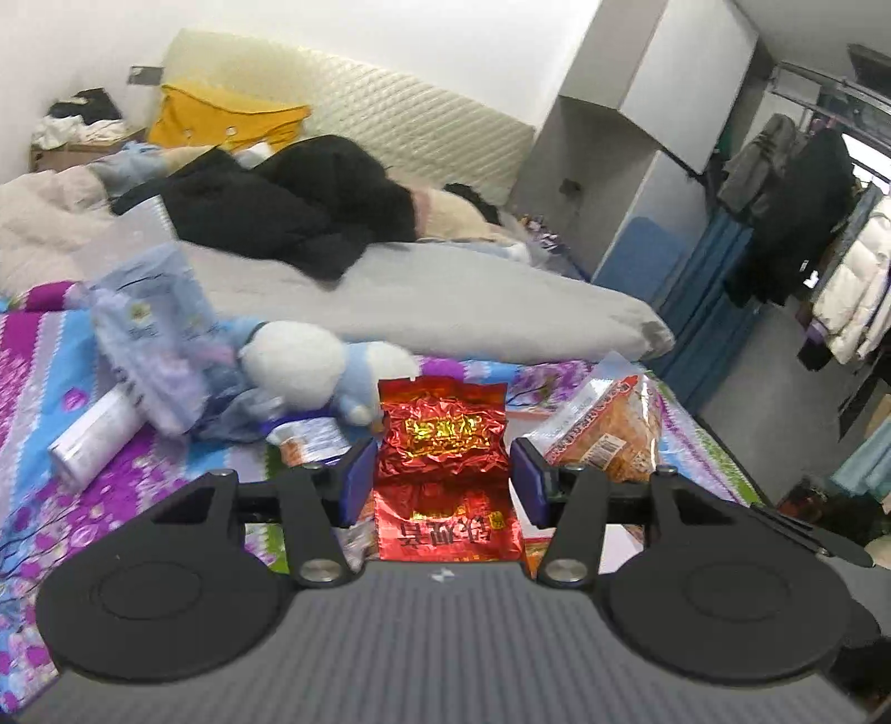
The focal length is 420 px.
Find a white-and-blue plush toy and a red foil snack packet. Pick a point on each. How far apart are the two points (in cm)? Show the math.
White-and-blue plush toy: pixel (295, 360), depth ≈ 46.6 cm
Red foil snack packet: pixel (444, 506), depth ≈ 13.7 cm
Difference across the image ≈ 17.9 cm
Depth difference = 46.6 − 13.7 = 32.9 cm
Total distance = √(difference across the image² + depth difference²) = √(17.9² + 32.9²) = 37.5 cm
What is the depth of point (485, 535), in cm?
13.3
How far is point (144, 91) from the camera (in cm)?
121.4
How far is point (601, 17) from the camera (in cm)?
151.1
